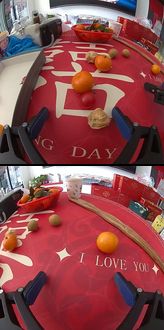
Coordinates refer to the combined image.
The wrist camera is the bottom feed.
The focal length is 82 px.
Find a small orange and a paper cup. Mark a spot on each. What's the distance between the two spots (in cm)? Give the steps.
Small orange: at (107, 242), depth ~ 11.6 cm
Paper cup: at (74, 188), depth ~ 23.1 cm
Gap across the image ~ 21.7 cm
Depth gap = 23.1 - 11.6 = 11.5 cm
Total distance = sqrt(gap across the image**2 + depth gap**2) = sqrt(21.7**2 + 11.5**2) = 24.6 cm
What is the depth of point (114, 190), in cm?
89.5
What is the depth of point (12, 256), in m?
0.128
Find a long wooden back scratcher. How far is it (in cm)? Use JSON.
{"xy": [125, 230], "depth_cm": 15.8}
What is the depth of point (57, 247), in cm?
14.2
